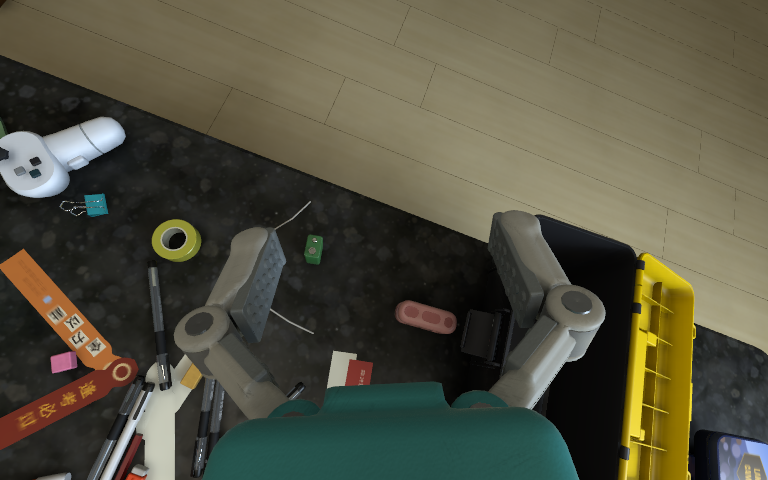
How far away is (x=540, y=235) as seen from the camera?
0.104m

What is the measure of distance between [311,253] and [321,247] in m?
0.022

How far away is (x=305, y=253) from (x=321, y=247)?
0.023m

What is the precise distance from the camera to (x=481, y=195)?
1000mm

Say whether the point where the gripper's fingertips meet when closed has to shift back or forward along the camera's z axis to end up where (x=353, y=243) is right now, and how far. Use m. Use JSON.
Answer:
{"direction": "forward", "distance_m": 0.346}

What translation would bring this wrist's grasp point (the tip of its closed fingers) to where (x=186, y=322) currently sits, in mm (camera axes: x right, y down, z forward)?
(-49, 22, -32)

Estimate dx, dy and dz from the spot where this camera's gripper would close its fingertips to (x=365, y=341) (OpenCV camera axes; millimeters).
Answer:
(-23, 126, 319)

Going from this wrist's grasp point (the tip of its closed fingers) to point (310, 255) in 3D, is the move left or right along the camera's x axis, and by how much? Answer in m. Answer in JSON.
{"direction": "left", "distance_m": 0.084}

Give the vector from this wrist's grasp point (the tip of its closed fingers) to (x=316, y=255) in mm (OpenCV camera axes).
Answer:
(-78, 19, 290)

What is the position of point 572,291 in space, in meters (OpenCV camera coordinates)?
(0.046, 0.012, 0.086)

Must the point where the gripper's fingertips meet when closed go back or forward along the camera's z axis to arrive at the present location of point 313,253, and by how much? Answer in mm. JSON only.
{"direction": "forward", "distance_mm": 286}

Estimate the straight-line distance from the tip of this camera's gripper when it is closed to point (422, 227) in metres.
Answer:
0.371

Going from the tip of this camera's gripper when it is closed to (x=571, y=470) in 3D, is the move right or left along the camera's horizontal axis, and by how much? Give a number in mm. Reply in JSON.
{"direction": "right", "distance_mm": 27}

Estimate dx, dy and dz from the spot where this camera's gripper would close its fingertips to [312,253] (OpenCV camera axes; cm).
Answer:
(-8.2, 1.7, 28.6)

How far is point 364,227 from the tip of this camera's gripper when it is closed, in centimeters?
35.5

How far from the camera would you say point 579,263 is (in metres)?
0.472

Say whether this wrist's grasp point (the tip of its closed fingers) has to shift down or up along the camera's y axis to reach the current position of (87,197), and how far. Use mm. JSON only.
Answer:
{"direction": "up", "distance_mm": 49}

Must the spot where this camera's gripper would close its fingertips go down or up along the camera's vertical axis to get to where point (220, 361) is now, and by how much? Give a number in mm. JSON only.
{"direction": "down", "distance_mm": 29}

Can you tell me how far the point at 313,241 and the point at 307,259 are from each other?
0.029 metres

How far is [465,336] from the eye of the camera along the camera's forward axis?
0.388 m
